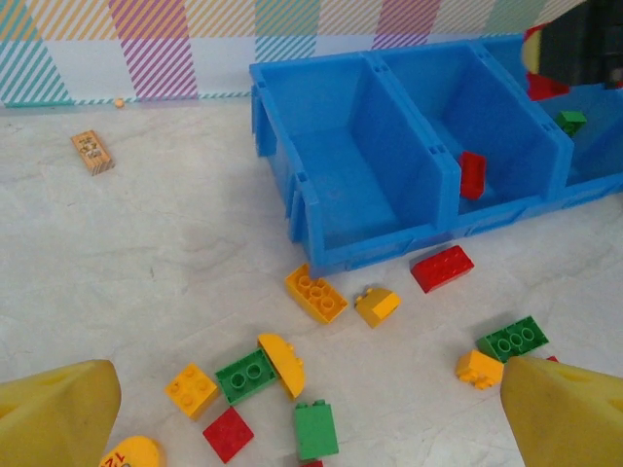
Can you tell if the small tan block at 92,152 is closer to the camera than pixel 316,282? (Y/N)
N
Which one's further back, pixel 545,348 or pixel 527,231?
pixel 527,231
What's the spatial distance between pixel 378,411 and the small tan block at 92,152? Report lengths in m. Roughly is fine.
0.44
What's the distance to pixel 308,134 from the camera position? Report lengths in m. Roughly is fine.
0.53
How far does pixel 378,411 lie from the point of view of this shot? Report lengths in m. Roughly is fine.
0.36
